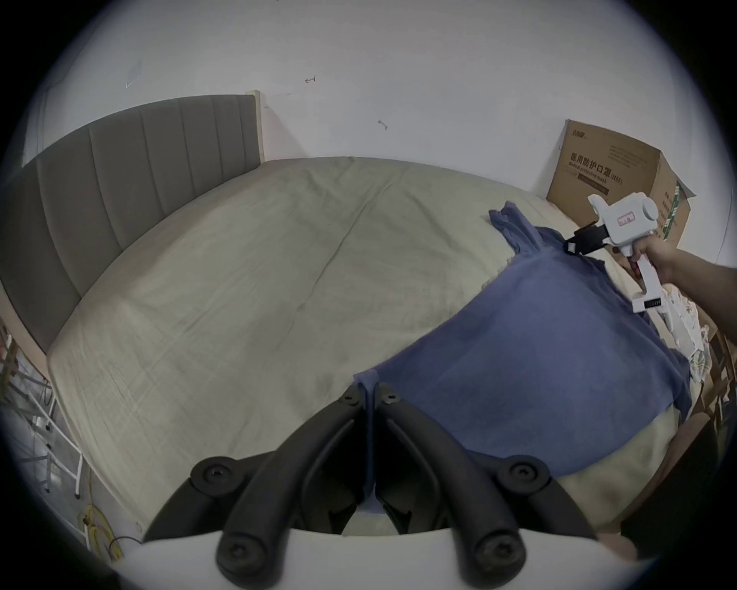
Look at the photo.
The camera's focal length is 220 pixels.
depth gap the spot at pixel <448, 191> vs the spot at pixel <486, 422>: 406 millimetres
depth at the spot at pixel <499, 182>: 835 millimetres
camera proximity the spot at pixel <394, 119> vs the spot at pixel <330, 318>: the spot at pixel <330, 318>
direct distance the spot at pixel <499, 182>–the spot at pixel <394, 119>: 565 millimetres
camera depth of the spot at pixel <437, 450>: 54 millimetres
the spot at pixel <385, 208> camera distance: 396 millimetres
